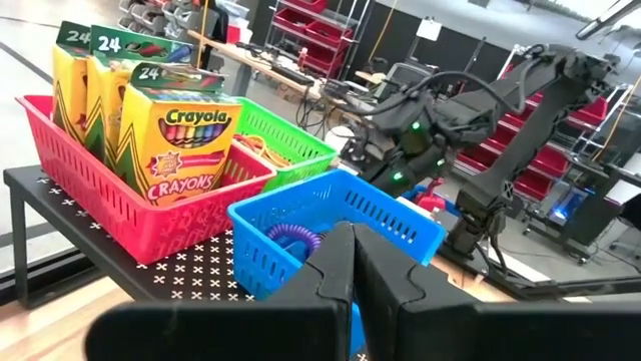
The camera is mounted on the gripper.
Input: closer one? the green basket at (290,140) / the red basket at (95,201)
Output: The red basket.
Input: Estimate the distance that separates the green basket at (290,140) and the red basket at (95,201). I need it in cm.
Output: Approximately 21.3 cm.
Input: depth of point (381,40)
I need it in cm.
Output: Approximately 439.2 cm.
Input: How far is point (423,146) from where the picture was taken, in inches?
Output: Approximately 16.8 in.
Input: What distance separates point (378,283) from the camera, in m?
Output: Approximately 0.072 m.
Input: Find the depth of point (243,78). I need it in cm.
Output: Approximately 264.1 cm.
